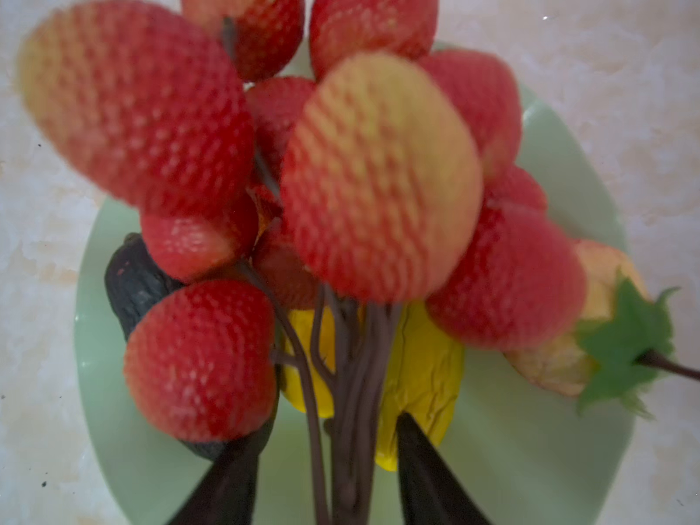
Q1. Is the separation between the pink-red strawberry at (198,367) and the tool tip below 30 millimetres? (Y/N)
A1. N

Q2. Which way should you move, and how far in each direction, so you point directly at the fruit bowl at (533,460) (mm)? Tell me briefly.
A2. Go 86 millimetres right and 34 millimetres down.

